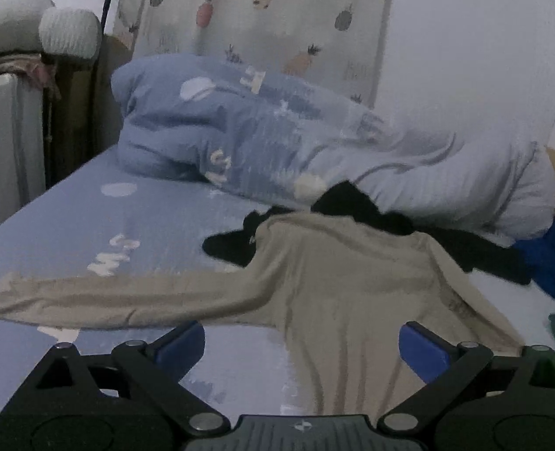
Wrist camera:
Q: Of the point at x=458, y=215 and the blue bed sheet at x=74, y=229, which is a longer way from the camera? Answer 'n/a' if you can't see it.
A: point at x=458, y=215
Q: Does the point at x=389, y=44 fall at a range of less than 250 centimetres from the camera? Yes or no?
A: yes
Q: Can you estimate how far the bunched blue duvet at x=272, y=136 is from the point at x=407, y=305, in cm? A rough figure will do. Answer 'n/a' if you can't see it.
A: 49
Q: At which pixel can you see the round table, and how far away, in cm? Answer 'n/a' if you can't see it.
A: n/a
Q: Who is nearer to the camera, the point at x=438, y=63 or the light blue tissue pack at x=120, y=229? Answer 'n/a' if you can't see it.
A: n/a
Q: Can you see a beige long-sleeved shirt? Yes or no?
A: yes
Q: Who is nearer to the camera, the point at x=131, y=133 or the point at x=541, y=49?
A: point at x=131, y=133
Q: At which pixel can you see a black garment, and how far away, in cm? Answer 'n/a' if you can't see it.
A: x=461, y=247, 77 centimetres
